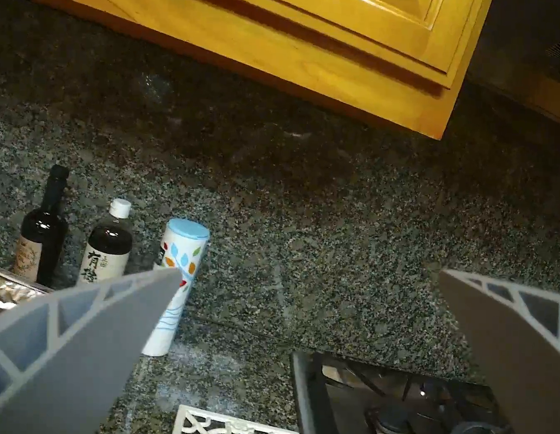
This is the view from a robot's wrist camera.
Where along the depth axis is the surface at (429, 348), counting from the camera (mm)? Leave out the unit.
880
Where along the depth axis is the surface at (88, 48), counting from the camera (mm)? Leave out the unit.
649
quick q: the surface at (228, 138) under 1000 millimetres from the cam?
yes
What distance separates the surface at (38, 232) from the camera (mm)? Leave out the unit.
644
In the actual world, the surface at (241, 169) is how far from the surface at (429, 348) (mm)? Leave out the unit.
567
